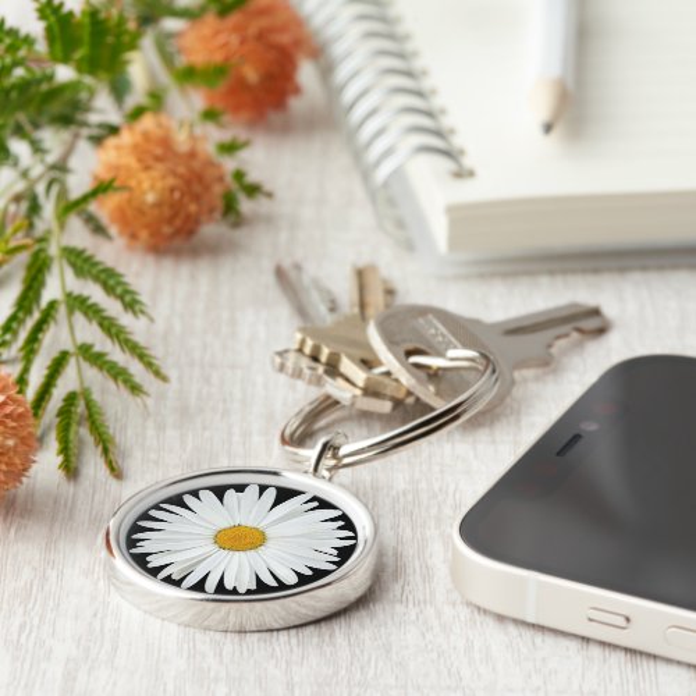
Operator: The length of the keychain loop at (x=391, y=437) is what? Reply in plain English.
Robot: At its longest, the keychain loop at (x=391, y=437) measures roughly 1.4 inches.
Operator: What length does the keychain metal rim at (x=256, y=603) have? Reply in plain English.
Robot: The estimated length of the keychain metal rim at (x=256, y=603) is 1.5 inches.
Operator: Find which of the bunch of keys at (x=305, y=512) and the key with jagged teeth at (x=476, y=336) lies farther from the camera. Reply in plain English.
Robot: When the bunch of keys at (x=305, y=512) and the key with jagged teeth at (x=476, y=336) are compared by camera distance, the farther is the key with jagged teeth.
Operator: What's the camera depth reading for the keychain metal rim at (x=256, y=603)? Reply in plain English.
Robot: The distance between the camera and the keychain metal rim at (x=256, y=603) comes out to 11.5 inches.
